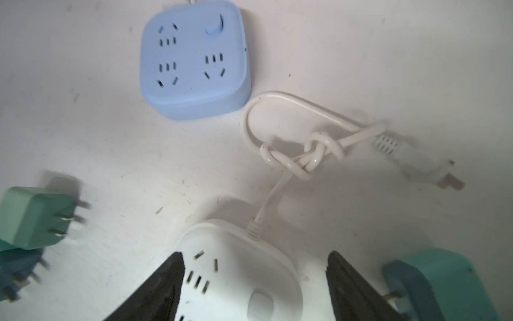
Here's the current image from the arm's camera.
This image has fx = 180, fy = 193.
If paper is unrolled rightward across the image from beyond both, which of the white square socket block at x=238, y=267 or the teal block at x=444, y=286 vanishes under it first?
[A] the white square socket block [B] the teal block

A

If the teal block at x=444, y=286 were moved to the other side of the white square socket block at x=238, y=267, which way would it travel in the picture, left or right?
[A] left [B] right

A

